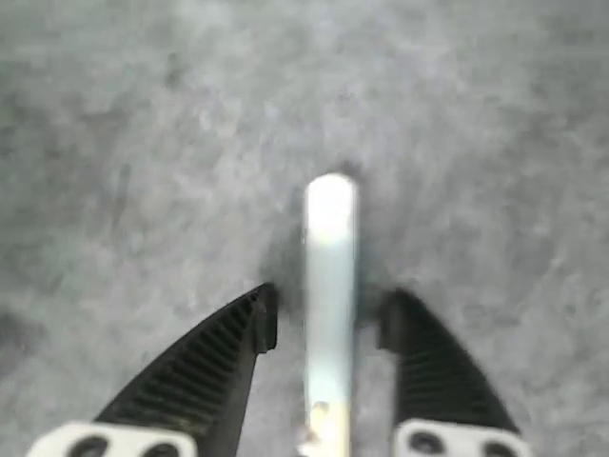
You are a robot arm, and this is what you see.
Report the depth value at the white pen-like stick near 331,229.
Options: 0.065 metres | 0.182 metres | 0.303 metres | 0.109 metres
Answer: 0.109 metres
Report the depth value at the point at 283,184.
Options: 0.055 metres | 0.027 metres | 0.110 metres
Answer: 0.110 metres
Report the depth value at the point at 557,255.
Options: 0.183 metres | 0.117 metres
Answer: 0.117 metres
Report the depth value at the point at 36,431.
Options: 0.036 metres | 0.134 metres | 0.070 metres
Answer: 0.134 metres
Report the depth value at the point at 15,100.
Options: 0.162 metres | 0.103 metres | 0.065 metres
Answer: 0.103 metres
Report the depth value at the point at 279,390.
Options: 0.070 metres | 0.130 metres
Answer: 0.130 metres
